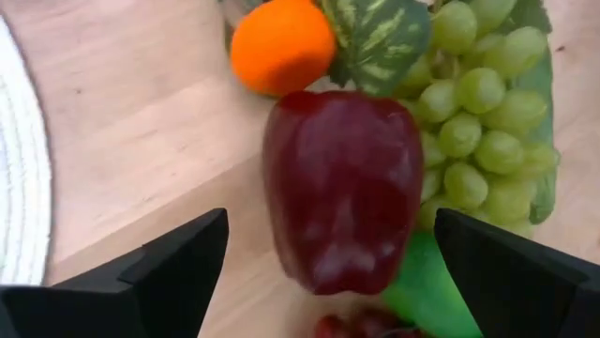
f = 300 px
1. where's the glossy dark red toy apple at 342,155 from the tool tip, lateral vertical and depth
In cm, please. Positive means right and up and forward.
[+0.3, +2.6, +0.1]
